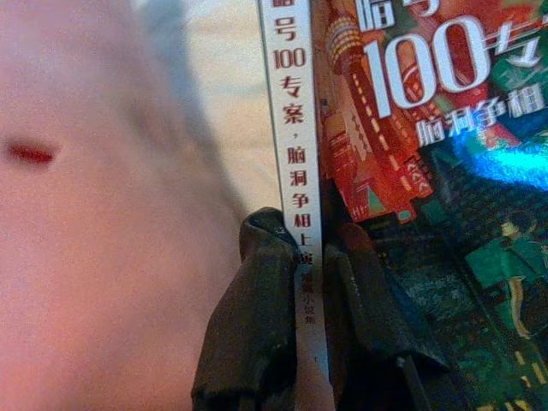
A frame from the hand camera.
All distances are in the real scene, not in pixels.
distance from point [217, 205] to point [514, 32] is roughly 14.0cm
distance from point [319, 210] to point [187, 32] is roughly 18.0cm
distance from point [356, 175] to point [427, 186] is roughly 2.4cm
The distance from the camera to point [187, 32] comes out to 21.2cm.
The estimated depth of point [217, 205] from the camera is 18.3cm.
